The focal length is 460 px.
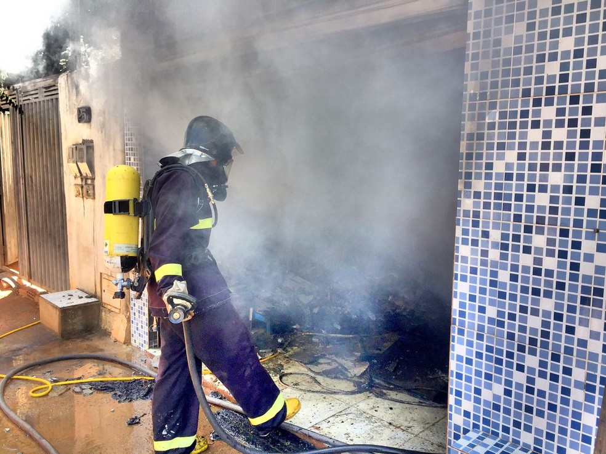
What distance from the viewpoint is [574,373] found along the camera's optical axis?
236cm

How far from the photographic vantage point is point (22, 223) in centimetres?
859

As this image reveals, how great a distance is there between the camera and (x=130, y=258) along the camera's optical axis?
3.54m

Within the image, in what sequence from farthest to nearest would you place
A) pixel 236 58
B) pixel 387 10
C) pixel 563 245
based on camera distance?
pixel 236 58 > pixel 387 10 > pixel 563 245

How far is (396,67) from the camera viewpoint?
5.94 meters

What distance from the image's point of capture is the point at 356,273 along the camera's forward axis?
22.6 feet

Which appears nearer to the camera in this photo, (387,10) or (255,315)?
(387,10)

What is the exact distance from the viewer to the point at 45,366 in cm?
541

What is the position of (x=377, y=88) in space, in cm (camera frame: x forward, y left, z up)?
(669, -110, 202)

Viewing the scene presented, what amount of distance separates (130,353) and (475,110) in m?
4.97

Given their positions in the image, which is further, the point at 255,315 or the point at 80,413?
the point at 255,315

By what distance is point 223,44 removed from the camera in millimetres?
4887

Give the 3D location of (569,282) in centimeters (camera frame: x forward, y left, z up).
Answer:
(236, -138, -28)

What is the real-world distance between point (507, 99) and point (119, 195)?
2744 mm

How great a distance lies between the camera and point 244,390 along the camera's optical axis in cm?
341

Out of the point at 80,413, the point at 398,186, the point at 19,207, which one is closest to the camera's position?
the point at 80,413

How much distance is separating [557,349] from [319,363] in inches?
120

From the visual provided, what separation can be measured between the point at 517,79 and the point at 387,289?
4.25 meters

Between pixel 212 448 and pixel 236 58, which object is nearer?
pixel 212 448

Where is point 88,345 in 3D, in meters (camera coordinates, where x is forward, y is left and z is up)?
(6.09, 2.85, -1.58)

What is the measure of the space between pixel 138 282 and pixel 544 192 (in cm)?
287

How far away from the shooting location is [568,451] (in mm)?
2410

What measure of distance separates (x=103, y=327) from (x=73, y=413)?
86.9 inches
